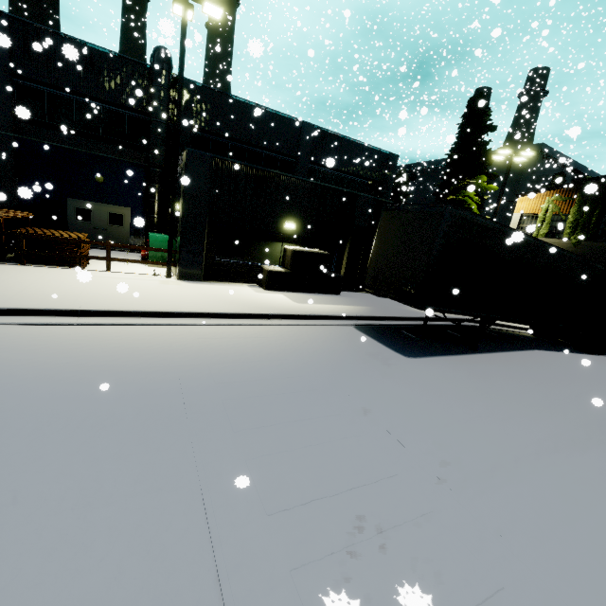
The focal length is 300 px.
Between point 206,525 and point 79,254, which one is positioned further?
point 79,254

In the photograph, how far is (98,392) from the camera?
477 centimetres

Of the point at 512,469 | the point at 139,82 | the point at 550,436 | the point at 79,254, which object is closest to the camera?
the point at 512,469

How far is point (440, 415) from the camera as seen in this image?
5801mm

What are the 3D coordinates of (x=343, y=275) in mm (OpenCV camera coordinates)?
(2114, -1467, 15914)

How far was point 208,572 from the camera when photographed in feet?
8.59

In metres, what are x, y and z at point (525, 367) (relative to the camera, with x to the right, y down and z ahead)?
(6.93, 2.02, 9.45)

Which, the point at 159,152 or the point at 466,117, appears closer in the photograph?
the point at 159,152

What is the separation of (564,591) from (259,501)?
3103mm

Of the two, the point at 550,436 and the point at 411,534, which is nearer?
the point at 411,534

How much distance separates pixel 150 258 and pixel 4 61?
1096 cm

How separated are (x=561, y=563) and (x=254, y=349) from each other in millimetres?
5978

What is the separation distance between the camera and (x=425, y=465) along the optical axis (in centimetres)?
436

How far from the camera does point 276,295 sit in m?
12.4

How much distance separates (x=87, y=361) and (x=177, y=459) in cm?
320

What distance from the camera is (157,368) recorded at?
5.76m

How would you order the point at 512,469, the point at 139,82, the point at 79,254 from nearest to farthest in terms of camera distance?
the point at 512,469, the point at 79,254, the point at 139,82

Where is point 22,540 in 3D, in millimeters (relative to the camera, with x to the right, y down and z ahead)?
(-2429, 2052, 2621)

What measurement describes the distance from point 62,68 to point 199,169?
1083 centimetres

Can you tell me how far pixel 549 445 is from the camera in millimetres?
5406

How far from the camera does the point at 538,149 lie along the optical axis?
105 feet

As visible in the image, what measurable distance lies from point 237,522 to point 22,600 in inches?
64.5

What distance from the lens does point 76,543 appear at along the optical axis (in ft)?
8.73
